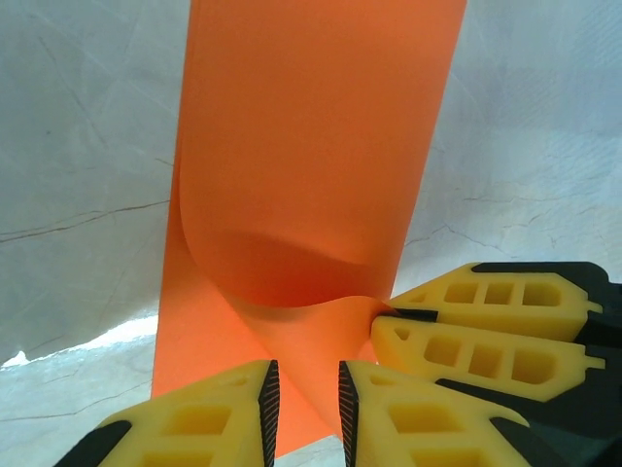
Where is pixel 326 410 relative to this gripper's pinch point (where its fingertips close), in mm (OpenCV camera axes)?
(8, 35, 60)

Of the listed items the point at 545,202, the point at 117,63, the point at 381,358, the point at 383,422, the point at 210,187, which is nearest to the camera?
the point at 383,422

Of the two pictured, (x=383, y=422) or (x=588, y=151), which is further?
(x=588, y=151)

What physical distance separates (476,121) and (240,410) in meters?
0.157

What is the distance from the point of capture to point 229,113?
10.1cm

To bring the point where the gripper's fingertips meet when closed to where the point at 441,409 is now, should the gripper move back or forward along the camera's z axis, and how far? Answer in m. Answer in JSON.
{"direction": "back", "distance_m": 0.026}

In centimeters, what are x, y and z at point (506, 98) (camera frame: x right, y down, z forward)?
(9.4, -6.4, 17.7)

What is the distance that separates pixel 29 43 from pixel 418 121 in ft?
0.397

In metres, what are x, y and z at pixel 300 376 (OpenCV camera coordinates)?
(-0.002, 0.052, 0.139)

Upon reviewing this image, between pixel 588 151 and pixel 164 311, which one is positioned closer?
pixel 164 311

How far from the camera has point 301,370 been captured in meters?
0.137

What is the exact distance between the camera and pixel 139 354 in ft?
0.349

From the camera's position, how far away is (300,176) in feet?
0.393

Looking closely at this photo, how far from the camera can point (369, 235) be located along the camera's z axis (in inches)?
5.76

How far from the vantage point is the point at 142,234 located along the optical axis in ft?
0.318

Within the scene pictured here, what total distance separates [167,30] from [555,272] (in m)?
0.129

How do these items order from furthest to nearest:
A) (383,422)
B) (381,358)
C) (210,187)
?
(381,358) → (210,187) → (383,422)

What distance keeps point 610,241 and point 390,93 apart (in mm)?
349

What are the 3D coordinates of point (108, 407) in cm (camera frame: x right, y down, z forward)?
(-5.5, 4.8, 10.6)

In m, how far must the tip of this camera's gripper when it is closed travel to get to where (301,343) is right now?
0.038

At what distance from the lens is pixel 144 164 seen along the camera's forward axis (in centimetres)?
9.2

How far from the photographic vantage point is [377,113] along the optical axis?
0.132 metres

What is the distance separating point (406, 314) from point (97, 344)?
3.76 inches

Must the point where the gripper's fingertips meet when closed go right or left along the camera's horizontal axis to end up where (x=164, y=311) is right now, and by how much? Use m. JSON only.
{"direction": "left", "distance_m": 0.040}

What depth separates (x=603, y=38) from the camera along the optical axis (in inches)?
8.57

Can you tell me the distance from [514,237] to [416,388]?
0.626 feet

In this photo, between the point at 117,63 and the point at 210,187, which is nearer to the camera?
the point at 117,63
